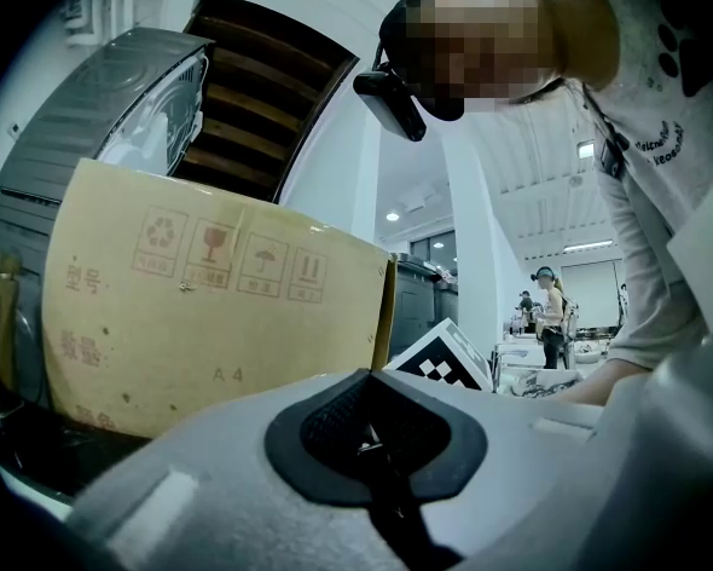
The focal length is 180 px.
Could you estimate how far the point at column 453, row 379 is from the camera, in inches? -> Approx. 4.5 in
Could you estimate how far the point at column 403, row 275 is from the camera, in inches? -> Approx. 33.6 in
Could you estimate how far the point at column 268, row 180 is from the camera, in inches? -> Approx. 57.4 in
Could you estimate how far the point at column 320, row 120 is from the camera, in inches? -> Approx. 54.9 in
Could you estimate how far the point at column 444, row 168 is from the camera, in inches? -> Approx. 141.0 in
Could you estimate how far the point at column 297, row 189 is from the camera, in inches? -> Approx. 55.4 in
